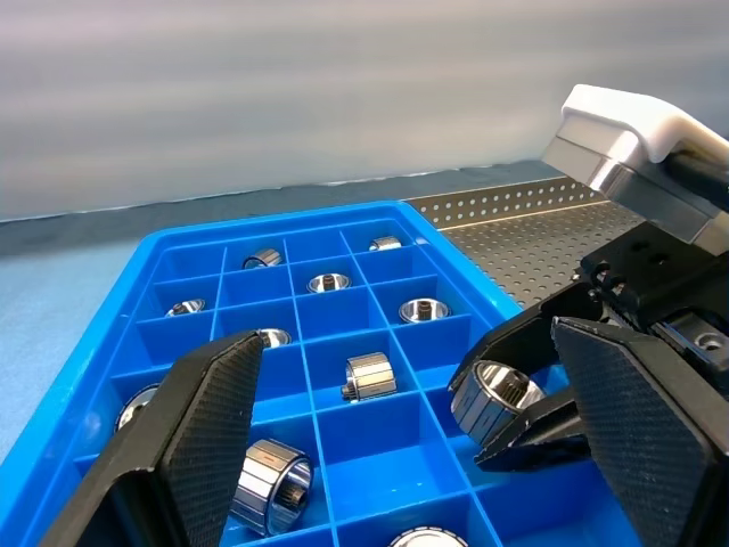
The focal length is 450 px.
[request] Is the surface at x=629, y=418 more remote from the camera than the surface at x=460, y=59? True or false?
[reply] false
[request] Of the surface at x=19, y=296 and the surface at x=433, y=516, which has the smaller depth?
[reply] The nearer one is the surface at x=433, y=516.
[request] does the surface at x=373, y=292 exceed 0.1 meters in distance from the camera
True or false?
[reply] true
